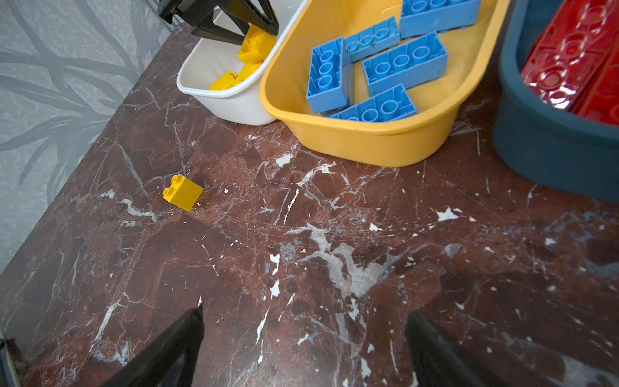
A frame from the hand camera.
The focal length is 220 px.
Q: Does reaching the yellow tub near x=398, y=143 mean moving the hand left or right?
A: Right
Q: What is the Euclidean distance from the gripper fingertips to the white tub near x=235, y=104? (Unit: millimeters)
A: About 211 mm
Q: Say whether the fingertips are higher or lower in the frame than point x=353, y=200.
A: Lower
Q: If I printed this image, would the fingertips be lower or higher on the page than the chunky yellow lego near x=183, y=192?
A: Lower
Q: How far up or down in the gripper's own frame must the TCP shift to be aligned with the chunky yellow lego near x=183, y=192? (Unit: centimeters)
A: 2.6 cm down
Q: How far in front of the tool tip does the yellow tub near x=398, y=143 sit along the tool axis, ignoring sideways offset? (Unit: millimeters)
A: About 78 mm
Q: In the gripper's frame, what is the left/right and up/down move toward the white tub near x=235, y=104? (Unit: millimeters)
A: 68 mm to the left; 63 mm up
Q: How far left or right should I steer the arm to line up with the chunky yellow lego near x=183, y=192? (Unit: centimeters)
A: 13.5 cm to the left
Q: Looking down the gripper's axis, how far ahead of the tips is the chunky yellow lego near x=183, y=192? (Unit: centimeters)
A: About 17.0 cm
